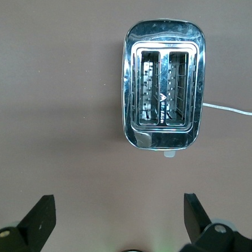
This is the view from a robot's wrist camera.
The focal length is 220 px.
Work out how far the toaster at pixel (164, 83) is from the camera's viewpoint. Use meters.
0.413m
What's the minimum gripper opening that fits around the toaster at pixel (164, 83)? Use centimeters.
15.3cm
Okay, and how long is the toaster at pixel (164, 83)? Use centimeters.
24.4cm
